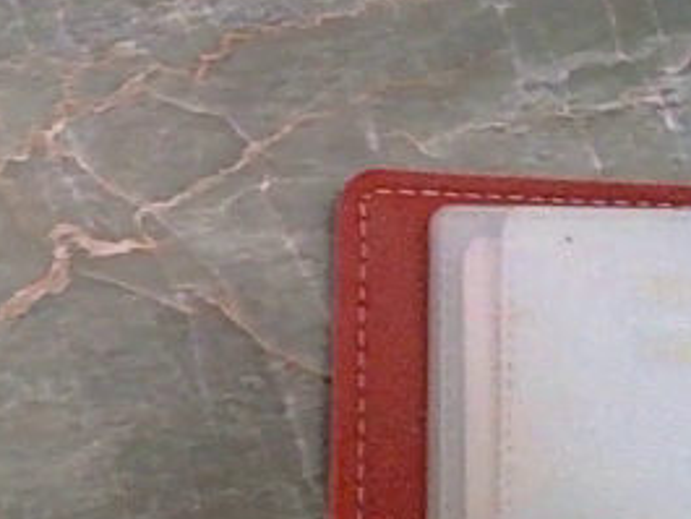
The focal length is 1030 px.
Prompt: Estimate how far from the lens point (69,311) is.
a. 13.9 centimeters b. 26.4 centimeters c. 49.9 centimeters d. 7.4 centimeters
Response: a

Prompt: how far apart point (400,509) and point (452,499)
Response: 0.7 centimeters

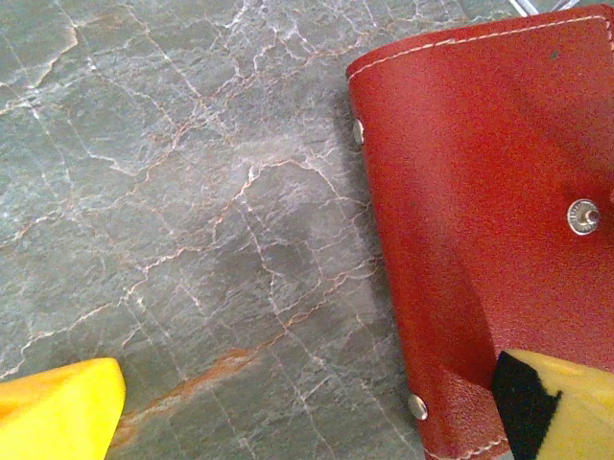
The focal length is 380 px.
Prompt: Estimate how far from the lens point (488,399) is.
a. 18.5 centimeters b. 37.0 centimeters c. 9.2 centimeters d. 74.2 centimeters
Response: c

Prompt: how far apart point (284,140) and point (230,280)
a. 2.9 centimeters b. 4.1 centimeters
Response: b

